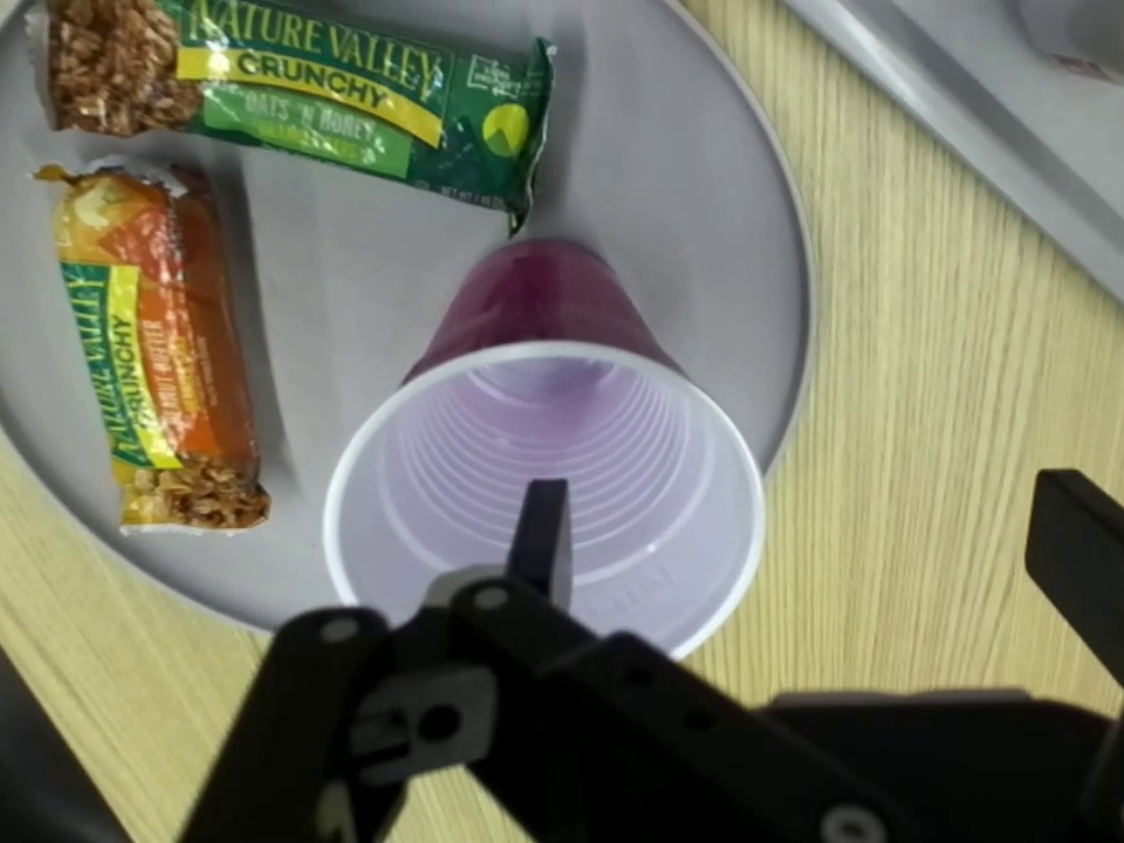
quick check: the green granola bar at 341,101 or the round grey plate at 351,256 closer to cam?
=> green granola bar
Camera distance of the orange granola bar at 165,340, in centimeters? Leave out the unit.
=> 24.4
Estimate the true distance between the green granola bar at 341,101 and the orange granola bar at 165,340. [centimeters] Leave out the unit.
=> 8.6
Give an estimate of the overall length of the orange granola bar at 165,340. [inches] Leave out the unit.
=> 4.5
